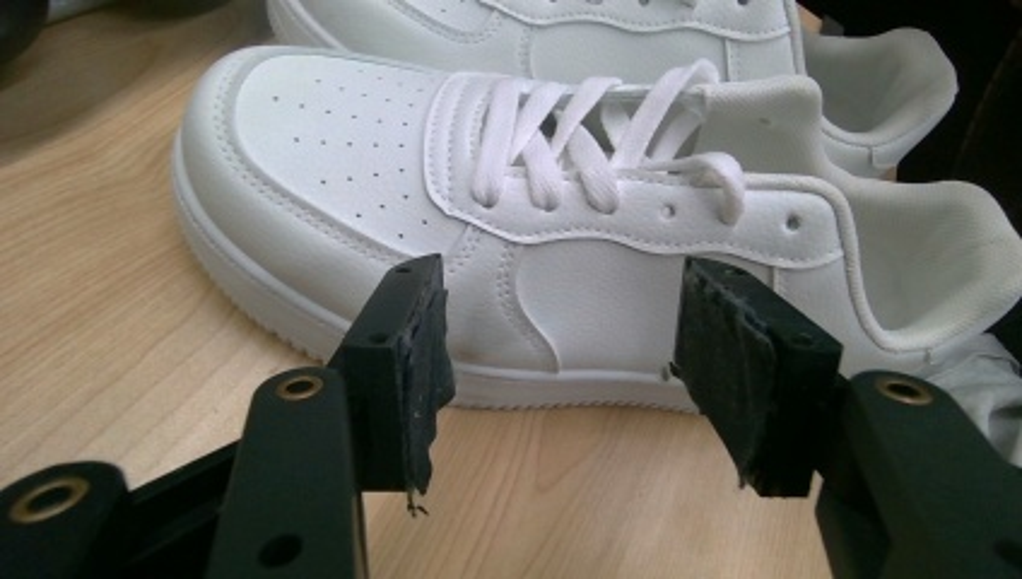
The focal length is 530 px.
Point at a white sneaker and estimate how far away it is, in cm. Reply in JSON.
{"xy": [360, 162], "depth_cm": 14.6}
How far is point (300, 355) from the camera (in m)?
0.173
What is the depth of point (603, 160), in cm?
14.4
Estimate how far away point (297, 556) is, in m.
0.048
